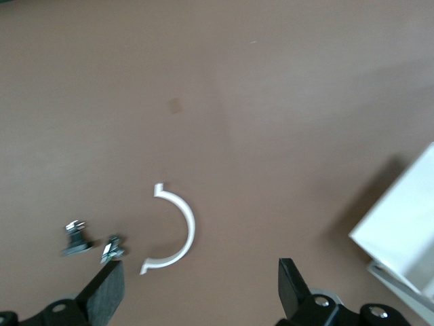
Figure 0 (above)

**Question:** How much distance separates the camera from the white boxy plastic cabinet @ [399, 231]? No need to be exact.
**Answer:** 58 cm

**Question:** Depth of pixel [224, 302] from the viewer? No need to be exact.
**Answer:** 59 cm

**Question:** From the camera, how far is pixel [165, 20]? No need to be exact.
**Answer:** 54 cm

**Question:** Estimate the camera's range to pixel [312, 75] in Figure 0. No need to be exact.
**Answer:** 57 cm

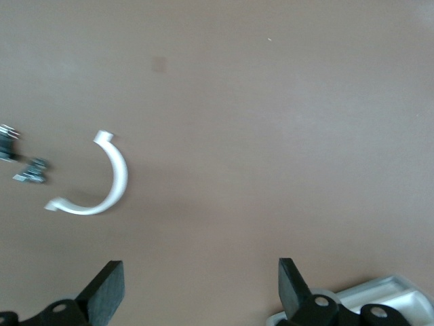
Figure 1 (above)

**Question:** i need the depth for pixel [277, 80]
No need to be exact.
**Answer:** 50 cm

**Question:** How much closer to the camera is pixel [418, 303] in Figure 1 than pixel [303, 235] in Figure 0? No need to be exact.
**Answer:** 12 cm

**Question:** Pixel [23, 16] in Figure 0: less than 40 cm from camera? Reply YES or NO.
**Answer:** NO

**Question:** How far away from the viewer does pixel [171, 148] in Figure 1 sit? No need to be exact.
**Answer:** 52 cm

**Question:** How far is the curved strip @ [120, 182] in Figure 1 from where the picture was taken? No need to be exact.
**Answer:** 52 cm

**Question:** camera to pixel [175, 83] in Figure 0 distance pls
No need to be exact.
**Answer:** 55 cm

